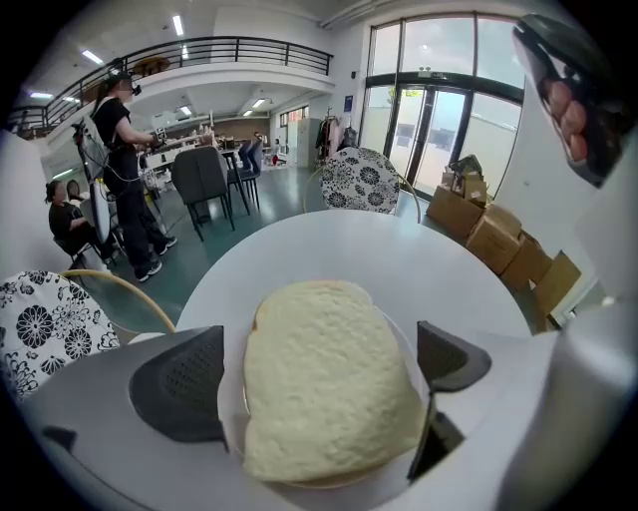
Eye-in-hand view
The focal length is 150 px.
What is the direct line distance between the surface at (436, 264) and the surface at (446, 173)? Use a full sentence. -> The vector from the surface at (436, 264) to the surface at (446, 173) has a length of 2.72 meters.
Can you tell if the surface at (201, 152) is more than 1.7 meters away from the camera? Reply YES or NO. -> NO
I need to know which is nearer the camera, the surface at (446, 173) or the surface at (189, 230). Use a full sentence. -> In the comparison between the surface at (446, 173) and the surface at (189, 230), the closer to the camera is the surface at (189, 230).
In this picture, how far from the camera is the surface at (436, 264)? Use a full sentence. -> By my estimate, the surface at (436, 264) is 0.22 meters from the camera.
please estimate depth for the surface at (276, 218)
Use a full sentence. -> Seen from the camera, the surface at (276, 218) lies at a depth of 1.64 meters.
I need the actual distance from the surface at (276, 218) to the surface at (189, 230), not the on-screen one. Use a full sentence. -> The vector from the surface at (276, 218) to the surface at (189, 230) has a length of 1.04 meters.
